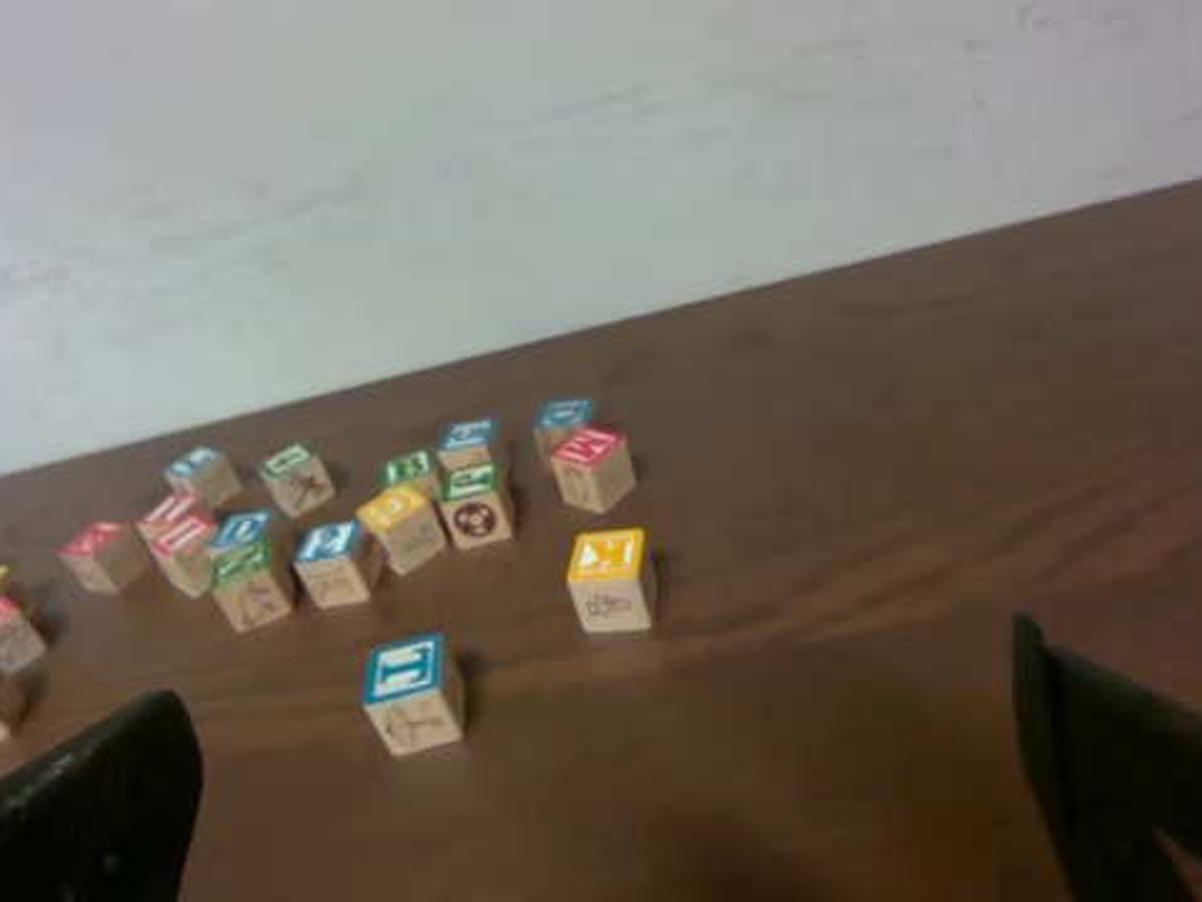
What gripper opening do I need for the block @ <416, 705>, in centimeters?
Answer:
approx. 3.7cm
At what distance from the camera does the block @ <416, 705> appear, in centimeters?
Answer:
approx. 30.2cm
